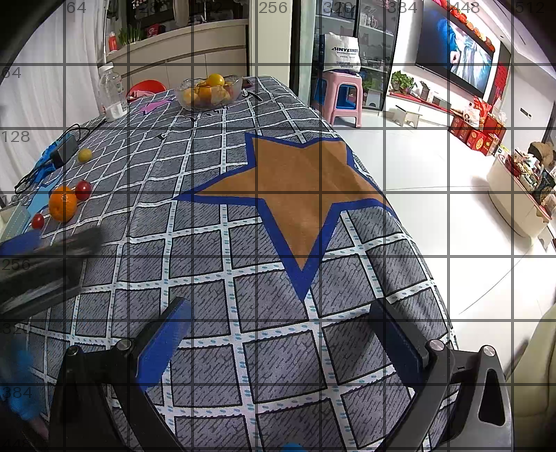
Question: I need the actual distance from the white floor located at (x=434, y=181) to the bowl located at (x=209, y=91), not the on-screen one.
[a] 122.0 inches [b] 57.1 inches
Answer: b

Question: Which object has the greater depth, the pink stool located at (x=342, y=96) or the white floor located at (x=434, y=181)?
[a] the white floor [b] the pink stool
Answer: b

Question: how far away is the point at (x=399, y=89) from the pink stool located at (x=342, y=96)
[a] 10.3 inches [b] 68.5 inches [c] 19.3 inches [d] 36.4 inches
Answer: d

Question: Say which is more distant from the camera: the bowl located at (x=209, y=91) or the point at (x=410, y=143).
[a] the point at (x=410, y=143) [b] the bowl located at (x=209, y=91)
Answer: a

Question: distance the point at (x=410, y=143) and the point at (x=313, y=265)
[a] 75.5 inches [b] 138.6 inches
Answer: a

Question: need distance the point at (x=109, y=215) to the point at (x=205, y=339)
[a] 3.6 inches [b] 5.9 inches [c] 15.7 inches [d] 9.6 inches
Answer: b

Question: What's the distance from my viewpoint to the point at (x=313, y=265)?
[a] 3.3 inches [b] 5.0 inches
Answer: b

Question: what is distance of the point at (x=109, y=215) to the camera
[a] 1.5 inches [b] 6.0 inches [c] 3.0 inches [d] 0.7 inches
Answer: b

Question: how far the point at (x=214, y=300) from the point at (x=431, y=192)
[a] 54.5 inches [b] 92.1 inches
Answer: a

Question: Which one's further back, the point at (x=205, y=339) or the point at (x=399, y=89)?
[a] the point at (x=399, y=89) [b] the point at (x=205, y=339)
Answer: a

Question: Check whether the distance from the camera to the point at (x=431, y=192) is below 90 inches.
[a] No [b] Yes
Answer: b

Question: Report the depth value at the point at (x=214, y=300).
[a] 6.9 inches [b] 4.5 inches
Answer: b

